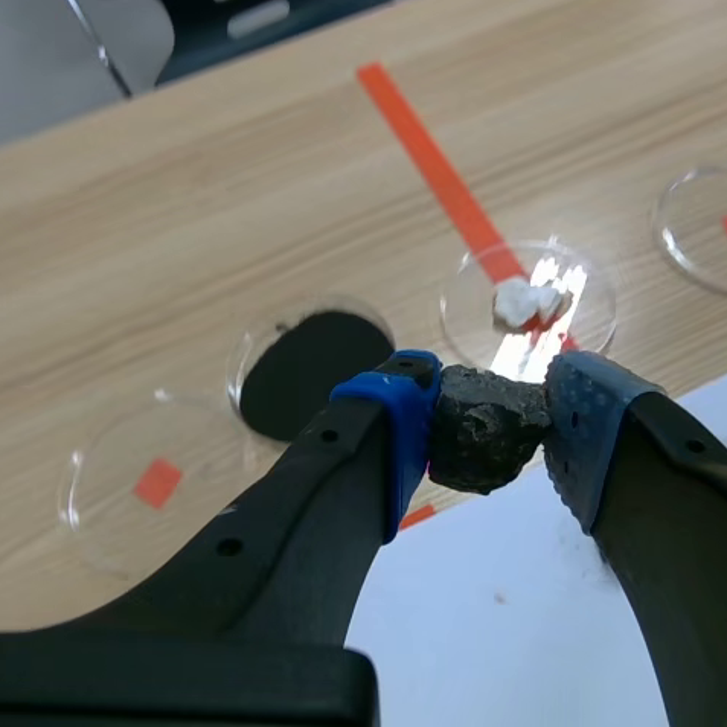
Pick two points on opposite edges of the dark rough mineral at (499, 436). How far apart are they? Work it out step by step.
Actual span ≈ 2.2 cm
Endpoints: (433, 422), (538, 444)
Span in pixels = √((538 - 433)² + (444 - 422)²) = 107 px
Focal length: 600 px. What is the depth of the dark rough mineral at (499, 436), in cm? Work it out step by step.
Distance = focal length × actual span / span in pixels = 600 × 2.2 / 107 = 12.3 cm
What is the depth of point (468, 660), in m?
0.240
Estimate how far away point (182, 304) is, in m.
0.343
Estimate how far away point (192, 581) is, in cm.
6.7
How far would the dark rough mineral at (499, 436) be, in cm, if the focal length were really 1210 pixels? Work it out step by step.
Distance = focal length × actual span / span in pixels = 1210 × 2.2 / 107 = 24.9 cm
